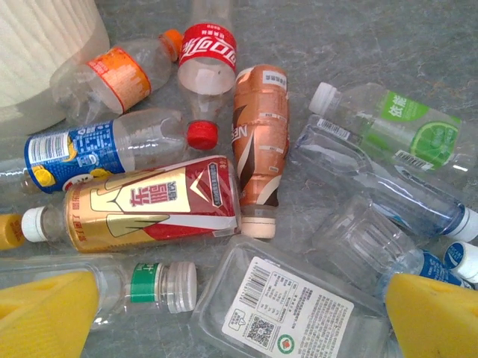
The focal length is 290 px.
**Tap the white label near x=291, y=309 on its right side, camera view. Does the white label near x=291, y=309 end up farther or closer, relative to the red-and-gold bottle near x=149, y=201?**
Closer

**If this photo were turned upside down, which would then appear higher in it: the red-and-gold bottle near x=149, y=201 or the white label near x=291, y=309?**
The white label

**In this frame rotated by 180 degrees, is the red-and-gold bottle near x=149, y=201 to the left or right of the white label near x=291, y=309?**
Right

